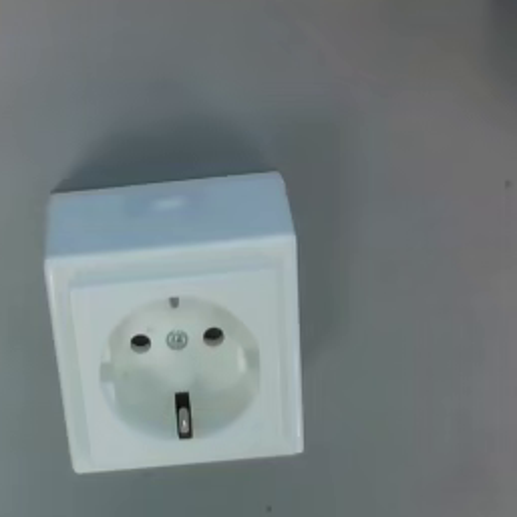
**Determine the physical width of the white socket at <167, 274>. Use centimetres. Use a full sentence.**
For the white socket at <167, 274>, the width is 5.9cm.

